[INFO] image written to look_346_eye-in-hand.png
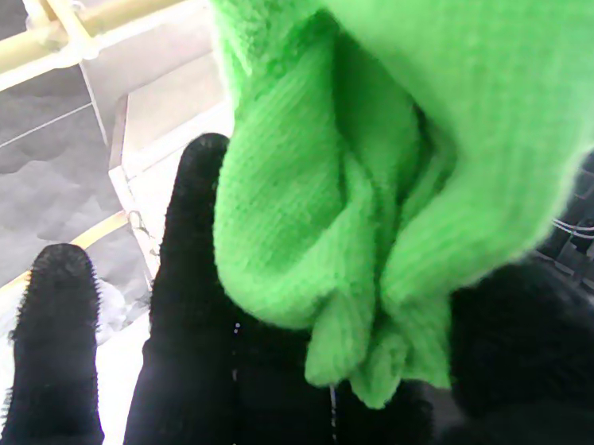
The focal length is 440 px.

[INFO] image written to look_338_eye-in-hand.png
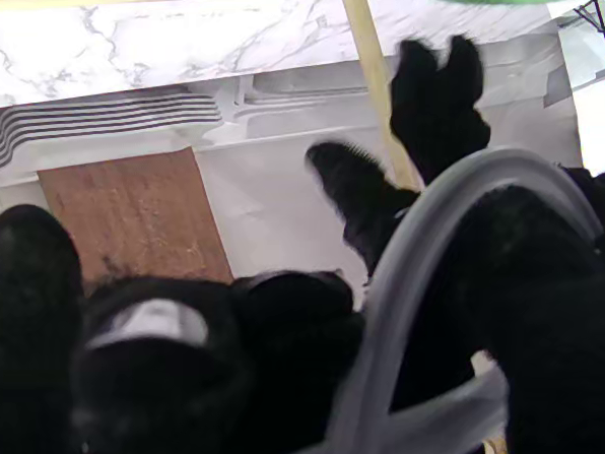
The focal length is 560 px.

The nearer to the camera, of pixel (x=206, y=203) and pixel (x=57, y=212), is pixel (x=57, y=212).
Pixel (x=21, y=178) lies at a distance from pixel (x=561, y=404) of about 491 mm.
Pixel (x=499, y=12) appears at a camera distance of 749 mm.
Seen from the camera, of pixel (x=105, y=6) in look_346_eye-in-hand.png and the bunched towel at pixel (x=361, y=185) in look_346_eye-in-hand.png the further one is pixel (x=105, y=6) in look_346_eye-in-hand.png.
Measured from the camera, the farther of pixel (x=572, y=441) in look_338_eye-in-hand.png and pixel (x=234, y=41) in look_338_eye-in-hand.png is pixel (x=234, y=41) in look_338_eye-in-hand.png.
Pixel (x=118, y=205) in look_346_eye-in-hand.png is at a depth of 500 mm.
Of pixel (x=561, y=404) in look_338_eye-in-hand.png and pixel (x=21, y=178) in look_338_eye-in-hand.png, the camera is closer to pixel (x=561, y=404) in look_338_eye-in-hand.png.
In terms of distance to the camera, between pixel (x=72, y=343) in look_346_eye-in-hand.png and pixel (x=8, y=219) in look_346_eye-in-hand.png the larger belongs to pixel (x=8, y=219) in look_346_eye-in-hand.png.
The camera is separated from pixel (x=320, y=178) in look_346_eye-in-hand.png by 70 mm.
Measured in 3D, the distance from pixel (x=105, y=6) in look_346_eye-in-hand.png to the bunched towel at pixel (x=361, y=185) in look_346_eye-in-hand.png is 158 mm.
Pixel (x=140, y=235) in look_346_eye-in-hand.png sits 541 mm from the camera.
